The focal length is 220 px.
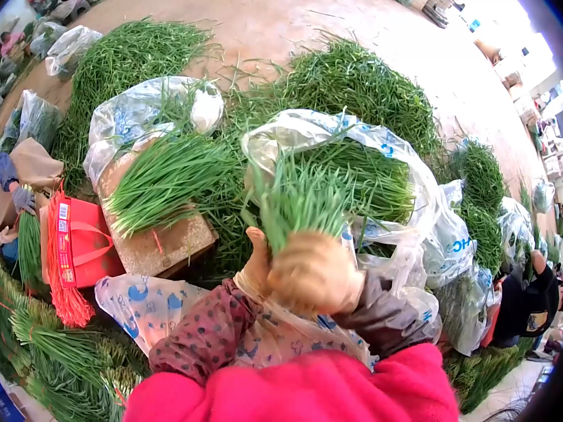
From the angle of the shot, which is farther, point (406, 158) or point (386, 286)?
point (406, 158)

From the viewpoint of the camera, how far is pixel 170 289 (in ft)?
1.52

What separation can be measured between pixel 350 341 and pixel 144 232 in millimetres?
648

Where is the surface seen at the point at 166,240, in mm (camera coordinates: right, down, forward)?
(-345, 89, 581)

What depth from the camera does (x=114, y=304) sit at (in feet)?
1.23

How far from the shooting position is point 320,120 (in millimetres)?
632

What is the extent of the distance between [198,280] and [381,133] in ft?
2.81

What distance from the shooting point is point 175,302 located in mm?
441

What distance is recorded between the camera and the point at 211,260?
27.97 inches

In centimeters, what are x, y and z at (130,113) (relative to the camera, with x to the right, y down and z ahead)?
(-62.7, -42.0, 67.6)

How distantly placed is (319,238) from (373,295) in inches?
5.03

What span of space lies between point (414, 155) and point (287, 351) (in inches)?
25.16

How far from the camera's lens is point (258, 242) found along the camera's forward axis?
1.011 ft

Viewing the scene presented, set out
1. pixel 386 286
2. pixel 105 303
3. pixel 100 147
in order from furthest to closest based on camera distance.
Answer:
1. pixel 100 147
2. pixel 105 303
3. pixel 386 286

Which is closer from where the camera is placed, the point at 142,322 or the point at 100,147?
the point at 142,322

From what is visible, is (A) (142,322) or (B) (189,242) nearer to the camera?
(A) (142,322)

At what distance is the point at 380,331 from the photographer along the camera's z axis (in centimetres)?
26.6

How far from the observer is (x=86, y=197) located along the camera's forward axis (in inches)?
32.05

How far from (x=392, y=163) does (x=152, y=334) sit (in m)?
0.87

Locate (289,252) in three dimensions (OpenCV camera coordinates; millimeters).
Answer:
(9, 48, 245)

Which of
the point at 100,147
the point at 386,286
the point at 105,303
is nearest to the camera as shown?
the point at 386,286

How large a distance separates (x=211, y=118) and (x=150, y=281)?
0.61 metres

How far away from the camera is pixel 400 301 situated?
0.954 ft
